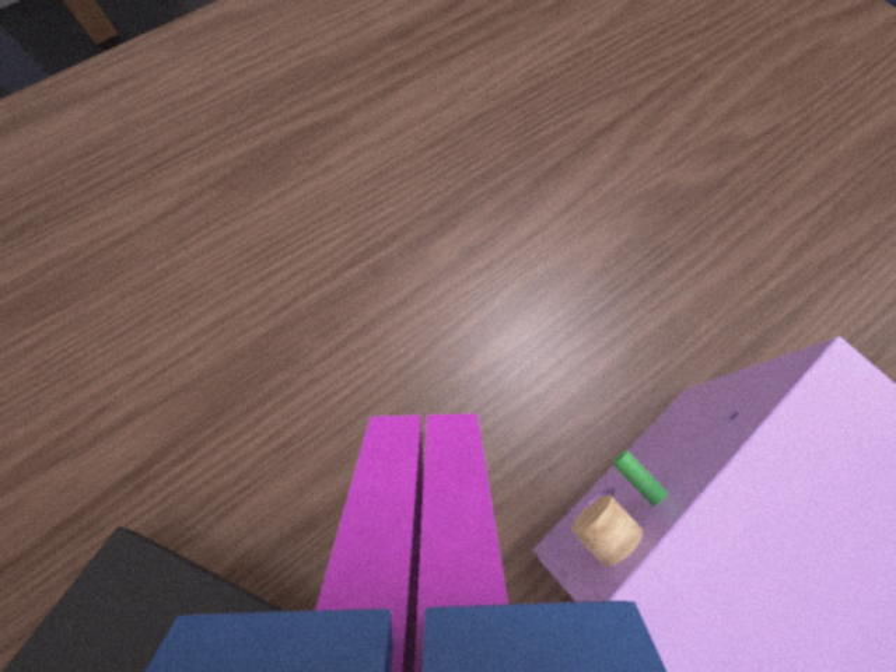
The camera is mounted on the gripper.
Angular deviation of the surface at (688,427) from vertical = 0°
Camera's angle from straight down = 17°
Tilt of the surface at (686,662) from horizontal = 0°
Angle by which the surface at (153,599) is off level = 15°
